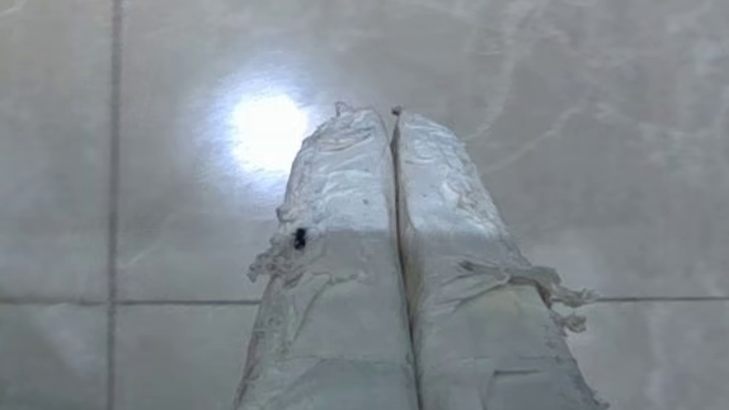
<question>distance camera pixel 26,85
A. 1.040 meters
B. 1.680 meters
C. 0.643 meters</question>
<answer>C. 0.643 meters</answer>
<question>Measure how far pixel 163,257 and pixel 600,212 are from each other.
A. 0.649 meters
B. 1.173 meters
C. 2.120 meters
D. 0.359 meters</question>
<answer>D. 0.359 meters</answer>
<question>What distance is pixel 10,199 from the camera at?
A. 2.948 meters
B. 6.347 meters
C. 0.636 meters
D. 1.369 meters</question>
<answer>C. 0.636 meters</answer>
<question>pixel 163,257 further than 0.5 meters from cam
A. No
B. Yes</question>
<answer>B. Yes</answer>
